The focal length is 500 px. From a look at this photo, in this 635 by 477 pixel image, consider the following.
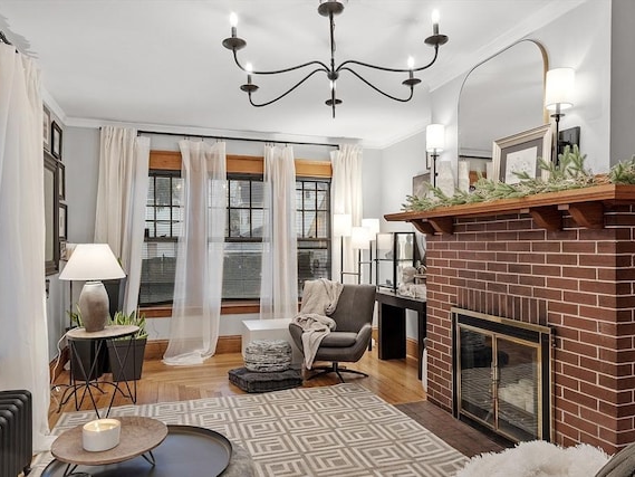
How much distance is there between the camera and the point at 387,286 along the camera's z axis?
5.74 metres

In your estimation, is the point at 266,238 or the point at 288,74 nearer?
the point at 288,74

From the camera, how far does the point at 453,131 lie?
3841 mm

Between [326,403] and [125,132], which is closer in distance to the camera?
[326,403]

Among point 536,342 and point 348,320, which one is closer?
point 536,342

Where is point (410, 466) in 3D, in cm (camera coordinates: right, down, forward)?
(53, 131, 289)

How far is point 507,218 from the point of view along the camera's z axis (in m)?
3.10

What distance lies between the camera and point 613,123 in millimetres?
2512

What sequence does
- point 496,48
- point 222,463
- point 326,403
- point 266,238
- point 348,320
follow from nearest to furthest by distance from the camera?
point 222,463
point 496,48
point 326,403
point 348,320
point 266,238

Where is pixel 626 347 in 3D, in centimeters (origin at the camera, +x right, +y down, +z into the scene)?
(146, 52, 238)

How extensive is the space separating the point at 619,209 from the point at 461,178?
1412 mm

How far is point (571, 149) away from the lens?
2.70 meters

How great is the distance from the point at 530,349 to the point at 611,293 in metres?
0.66

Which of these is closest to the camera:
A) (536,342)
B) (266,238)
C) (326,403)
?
(536,342)

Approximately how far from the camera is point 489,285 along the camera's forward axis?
10.7ft

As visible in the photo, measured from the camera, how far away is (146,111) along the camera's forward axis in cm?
515

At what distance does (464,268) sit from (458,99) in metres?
1.28

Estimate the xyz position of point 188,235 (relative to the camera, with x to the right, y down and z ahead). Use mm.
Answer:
(-1477, -38, 5732)

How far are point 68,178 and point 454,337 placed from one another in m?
4.38

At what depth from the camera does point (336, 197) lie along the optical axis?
6379 mm

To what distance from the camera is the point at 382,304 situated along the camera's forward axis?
5609 millimetres

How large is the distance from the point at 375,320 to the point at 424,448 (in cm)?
330

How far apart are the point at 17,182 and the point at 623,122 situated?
3426 mm
